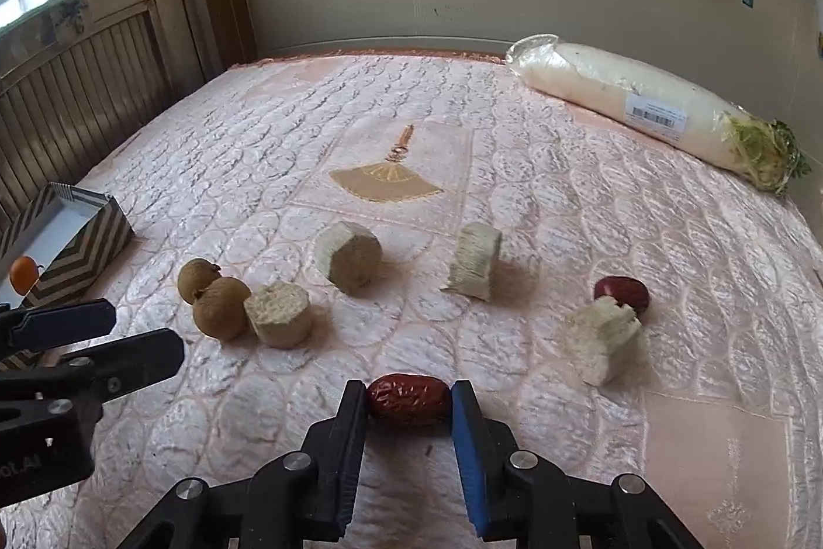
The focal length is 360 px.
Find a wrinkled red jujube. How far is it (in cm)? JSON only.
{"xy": [409, 401], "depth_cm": 11.6}
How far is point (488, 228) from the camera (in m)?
0.149
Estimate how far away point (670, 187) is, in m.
0.208
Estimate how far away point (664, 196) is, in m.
0.200
